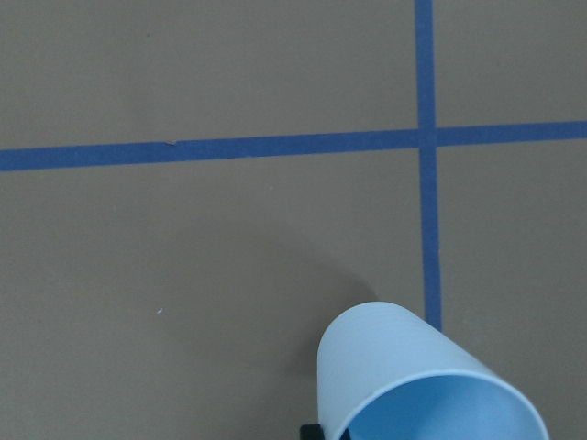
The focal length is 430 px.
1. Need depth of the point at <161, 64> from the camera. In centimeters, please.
20.8 cm.
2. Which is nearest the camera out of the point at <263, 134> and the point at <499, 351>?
That would be the point at <263, 134>.
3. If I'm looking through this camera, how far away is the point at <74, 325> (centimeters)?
Around 21.3 cm.
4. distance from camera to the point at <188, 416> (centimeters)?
About 22.6 cm.
